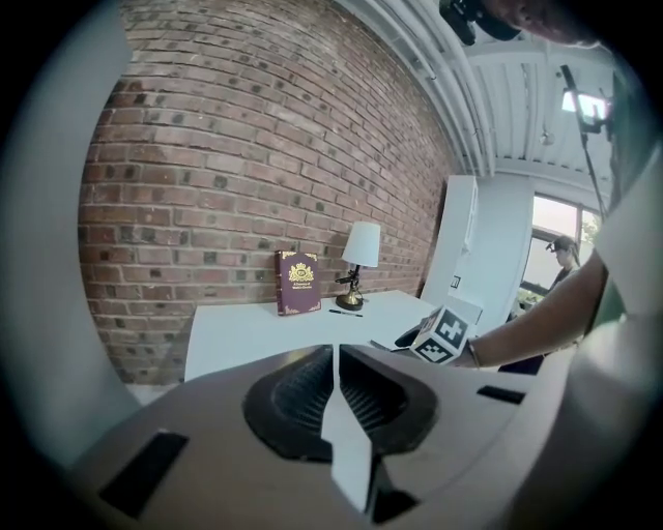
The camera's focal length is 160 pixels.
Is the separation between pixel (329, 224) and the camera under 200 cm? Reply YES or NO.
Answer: YES
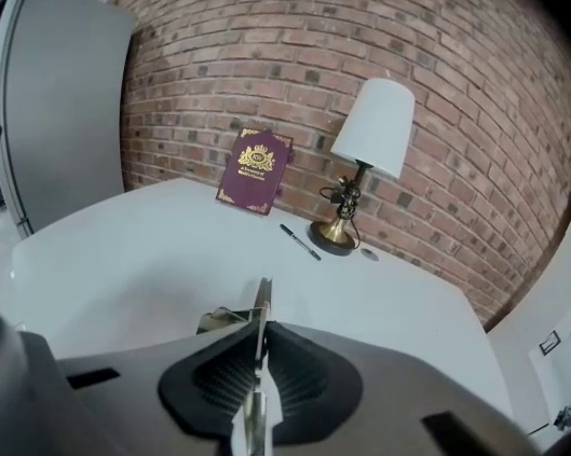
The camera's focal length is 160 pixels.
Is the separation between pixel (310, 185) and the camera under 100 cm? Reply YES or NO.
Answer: YES
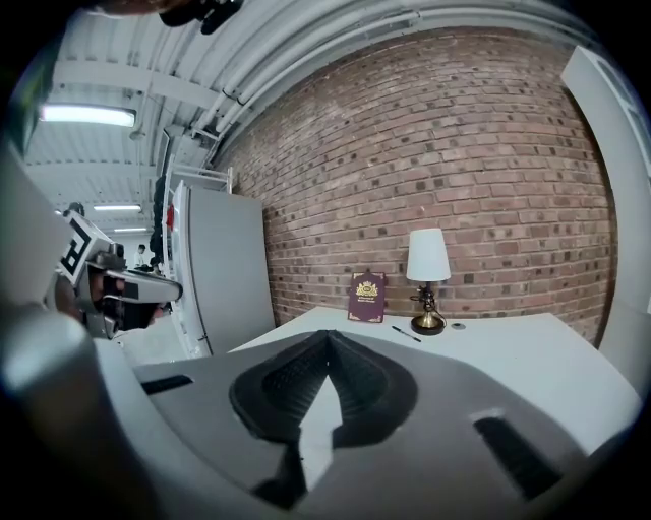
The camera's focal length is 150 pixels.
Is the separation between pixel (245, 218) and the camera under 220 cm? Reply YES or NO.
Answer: YES
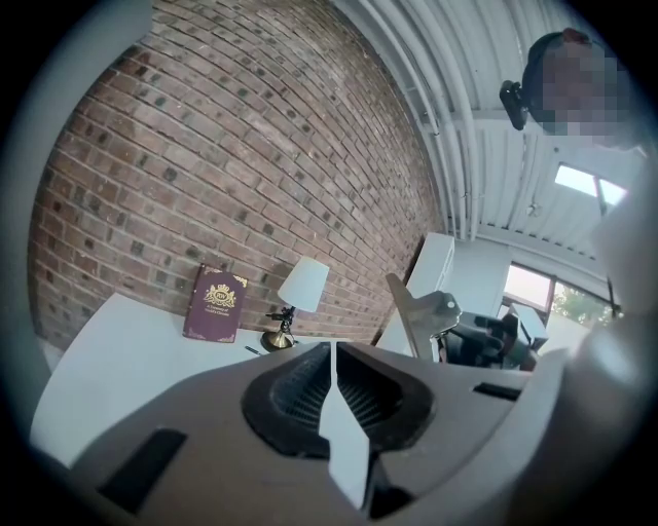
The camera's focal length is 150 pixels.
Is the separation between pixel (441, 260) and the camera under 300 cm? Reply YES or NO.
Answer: YES
